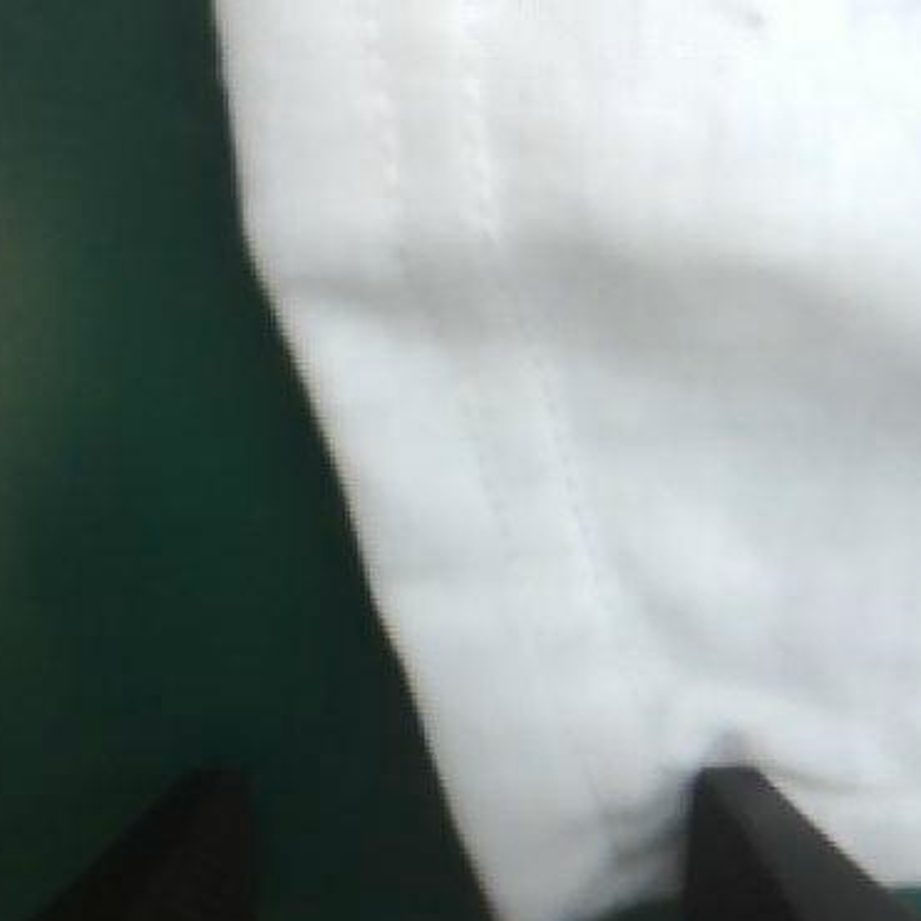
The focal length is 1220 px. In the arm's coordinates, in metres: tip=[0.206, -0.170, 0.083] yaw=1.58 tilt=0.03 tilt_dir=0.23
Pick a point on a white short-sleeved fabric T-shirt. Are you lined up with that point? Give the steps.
White short-sleeved fabric T-shirt: pixel (785, 366)
Spot straight below the gripper: (485, 845)
Error right in the image ≈ 0.027 m
Error up in the image ≈ 0.048 m
Image right, in the arm's axes = (cos(yaw), sin(yaw)) = (cos(1.58), sin(1.58)) = (-0.009, 1.000)
Image up, in the arm's axes = (-sin(yaw), cos(yaw)) = (-1.000, -0.009)
Move = error right × image right + error up × image up = 0.027 × (-0.009, 1.000) + 0.048 × (-1.000, -0.009) = (-0.048, 0.027) m
New position = tip + move = (0.206, -0.170) + (-0.048, 0.027) = (0.158, -0.143) m
Distance to move = √((-0.048)² + 0.027²) = 0.055 m
Lined up (within 0.02 m)? 0.055 ≥ 0.02, so no
